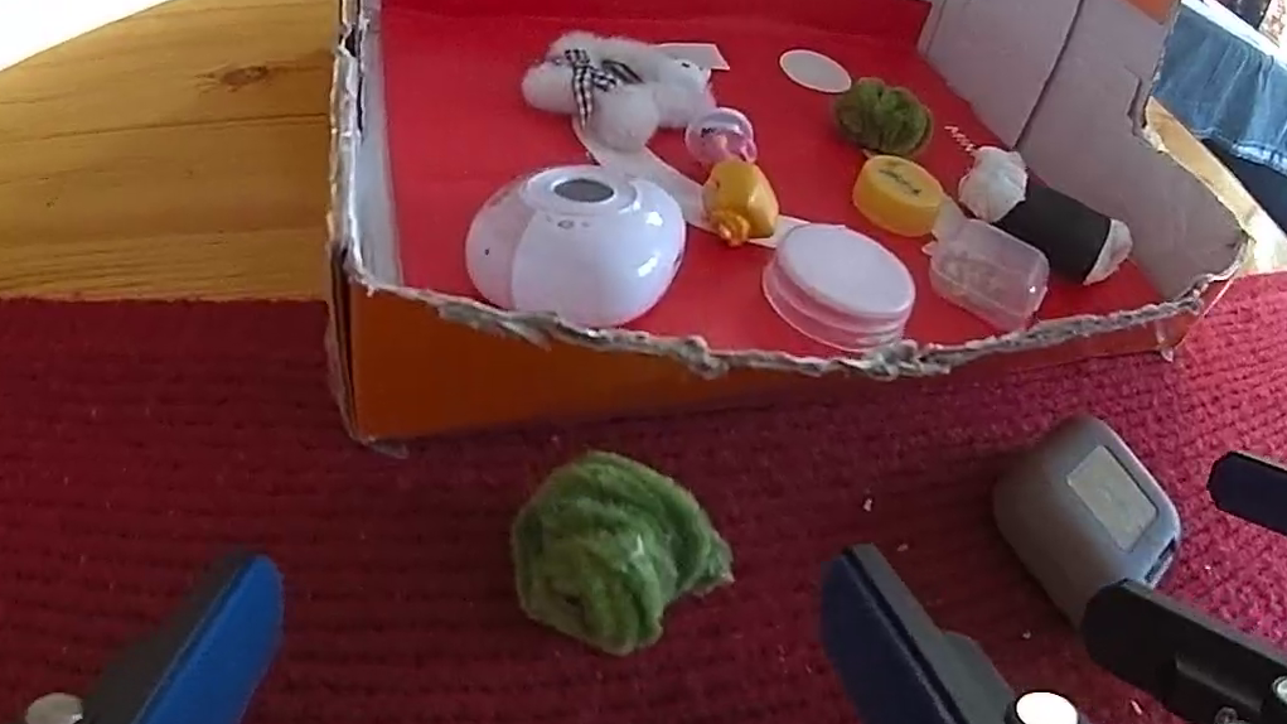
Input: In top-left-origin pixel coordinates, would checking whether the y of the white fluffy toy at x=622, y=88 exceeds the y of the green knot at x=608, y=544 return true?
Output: no
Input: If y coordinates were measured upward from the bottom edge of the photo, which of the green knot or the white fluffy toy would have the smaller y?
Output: the green knot
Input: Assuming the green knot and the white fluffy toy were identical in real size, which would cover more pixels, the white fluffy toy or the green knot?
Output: the green knot
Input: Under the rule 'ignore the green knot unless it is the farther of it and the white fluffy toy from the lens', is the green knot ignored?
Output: yes
